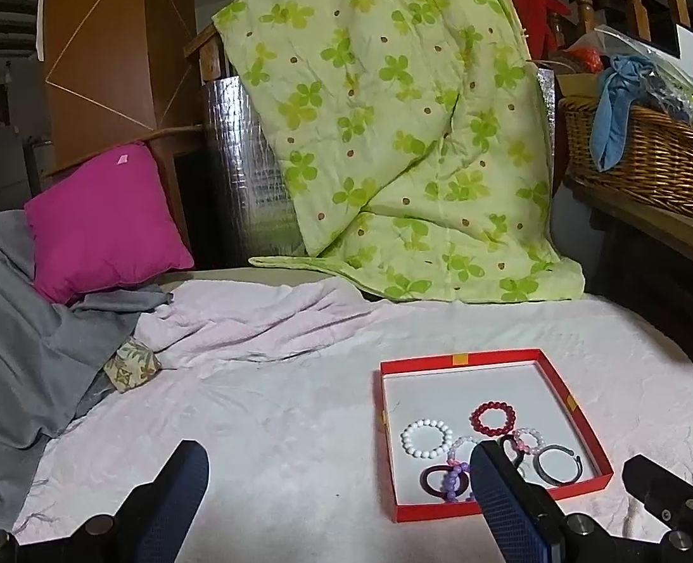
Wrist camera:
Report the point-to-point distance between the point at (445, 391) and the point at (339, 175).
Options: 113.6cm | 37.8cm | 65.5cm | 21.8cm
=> 65.5cm
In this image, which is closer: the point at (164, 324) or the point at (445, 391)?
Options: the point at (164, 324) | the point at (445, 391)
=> the point at (445, 391)
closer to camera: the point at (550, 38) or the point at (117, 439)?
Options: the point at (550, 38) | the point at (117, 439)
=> the point at (117, 439)
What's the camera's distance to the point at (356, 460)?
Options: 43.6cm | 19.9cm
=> 43.6cm
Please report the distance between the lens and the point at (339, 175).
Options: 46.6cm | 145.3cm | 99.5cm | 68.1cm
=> 99.5cm
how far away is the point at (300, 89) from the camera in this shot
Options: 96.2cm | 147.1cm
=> 96.2cm
